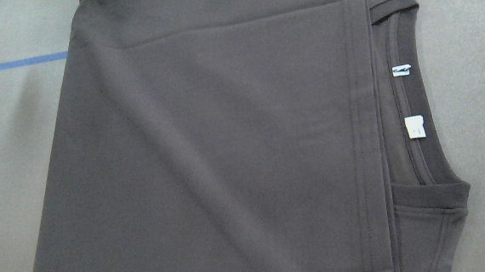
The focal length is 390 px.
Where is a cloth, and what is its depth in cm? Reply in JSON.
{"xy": [250, 228], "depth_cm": 31.6}
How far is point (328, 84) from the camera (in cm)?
34.2
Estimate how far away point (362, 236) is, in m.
0.289
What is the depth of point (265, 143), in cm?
34.0
